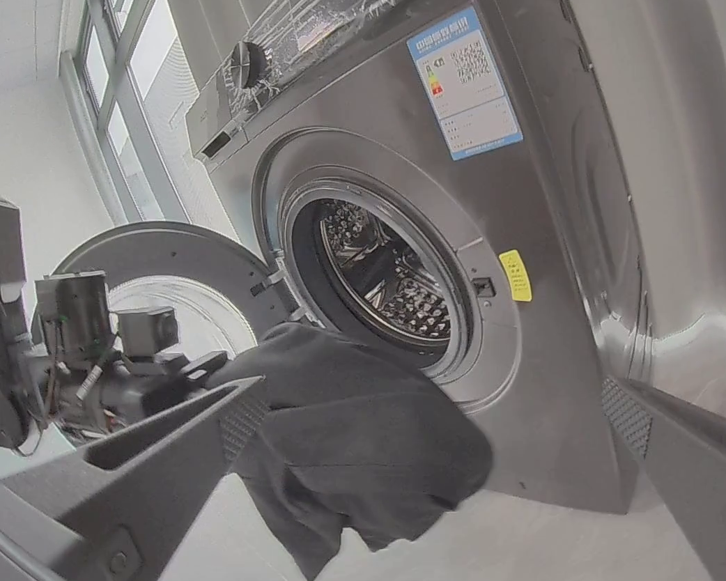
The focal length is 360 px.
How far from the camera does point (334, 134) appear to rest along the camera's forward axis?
14.47 inches

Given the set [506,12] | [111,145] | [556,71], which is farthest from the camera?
[111,145]

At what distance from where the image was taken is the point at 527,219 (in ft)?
0.894

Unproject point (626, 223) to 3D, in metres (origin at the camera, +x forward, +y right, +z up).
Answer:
(0.451, 0.395, 0.085)

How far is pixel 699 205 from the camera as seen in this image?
0.495 meters

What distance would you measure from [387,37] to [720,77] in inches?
21.38

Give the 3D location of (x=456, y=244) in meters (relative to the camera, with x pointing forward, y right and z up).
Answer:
(0.350, 0.092, 0.044)

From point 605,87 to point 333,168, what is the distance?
1.526 ft

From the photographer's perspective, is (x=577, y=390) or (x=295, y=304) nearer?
(x=577, y=390)

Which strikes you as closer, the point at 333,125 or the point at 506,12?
the point at 506,12

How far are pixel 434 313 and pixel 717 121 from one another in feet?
2.026

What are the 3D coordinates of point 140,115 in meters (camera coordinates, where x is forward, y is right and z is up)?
(2.328, -1.719, 1.184)

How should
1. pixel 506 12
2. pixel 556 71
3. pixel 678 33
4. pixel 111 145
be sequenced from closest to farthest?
pixel 506 12, pixel 556 71, pixel 678 33, pixel 111 145

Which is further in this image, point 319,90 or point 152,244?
point 152,244

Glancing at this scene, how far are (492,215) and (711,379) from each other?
0.644m

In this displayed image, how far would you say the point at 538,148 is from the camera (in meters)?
0.236

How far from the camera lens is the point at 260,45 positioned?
1.178ft

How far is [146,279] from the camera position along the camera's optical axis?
1.766 ft

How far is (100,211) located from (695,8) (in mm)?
4492

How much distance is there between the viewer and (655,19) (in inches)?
14.29

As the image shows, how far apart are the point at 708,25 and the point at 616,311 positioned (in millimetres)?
469

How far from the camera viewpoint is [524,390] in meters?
0.399

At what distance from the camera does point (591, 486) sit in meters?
0.436
